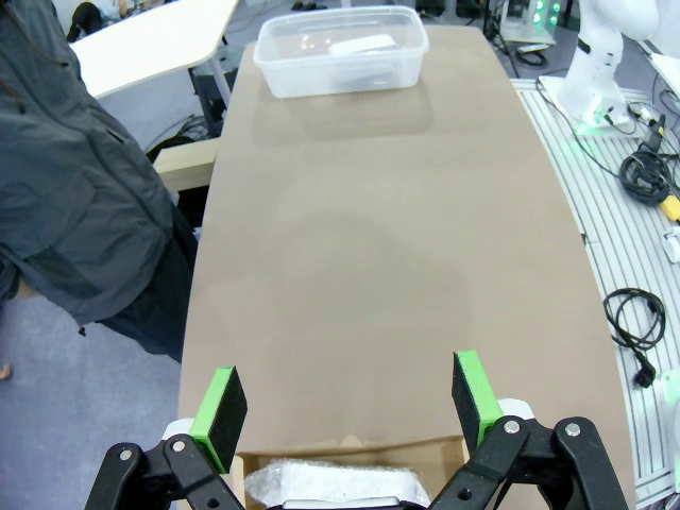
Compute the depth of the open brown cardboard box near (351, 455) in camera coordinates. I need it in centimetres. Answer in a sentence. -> I'd say 41.7 cm.
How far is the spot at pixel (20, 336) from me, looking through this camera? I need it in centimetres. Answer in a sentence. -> I'd estimate 152.4 cm.
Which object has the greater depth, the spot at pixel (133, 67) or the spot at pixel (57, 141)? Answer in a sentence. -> The spot at pixel (133, 67) sits farther back.
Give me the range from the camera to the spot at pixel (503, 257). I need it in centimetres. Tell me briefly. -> About 52.0 cm.
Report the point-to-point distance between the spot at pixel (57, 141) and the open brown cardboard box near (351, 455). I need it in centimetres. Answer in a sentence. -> I get 57.4 cm.
